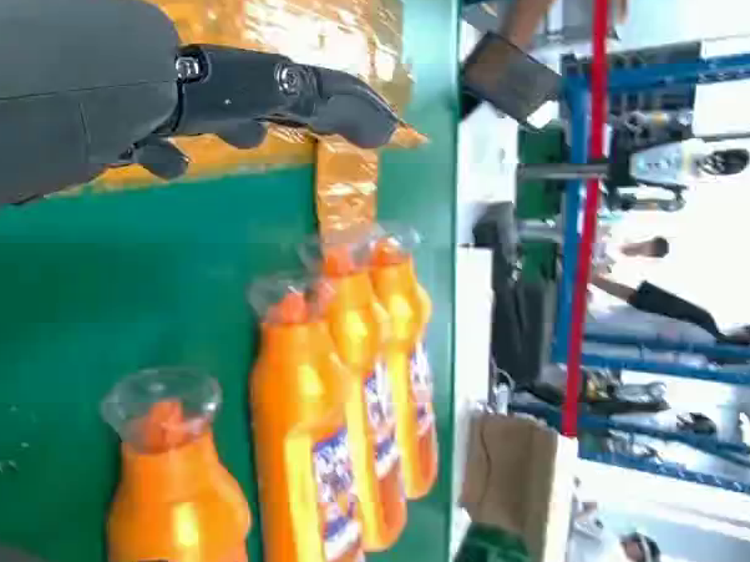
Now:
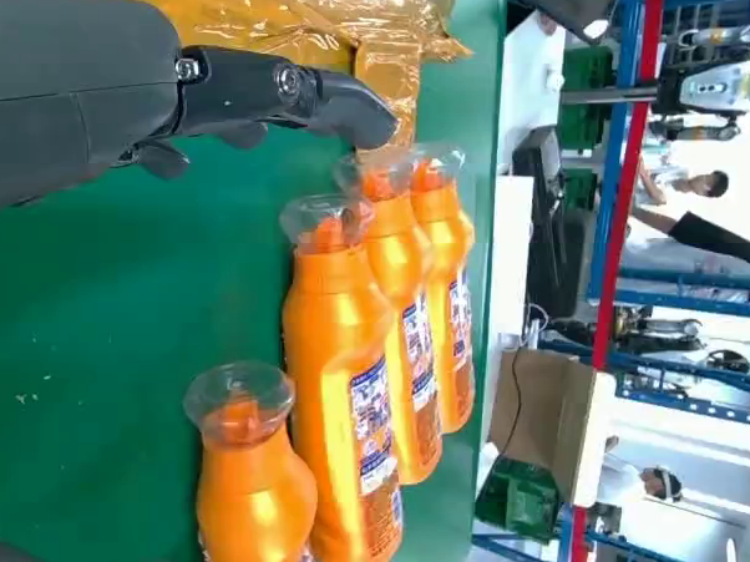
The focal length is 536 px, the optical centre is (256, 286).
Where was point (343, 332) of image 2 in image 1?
[305, 399]
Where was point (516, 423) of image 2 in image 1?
[486, 487]
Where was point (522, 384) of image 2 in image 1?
[490, 447]
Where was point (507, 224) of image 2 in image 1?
[469, 294]
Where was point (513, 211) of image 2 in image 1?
[474, 281]
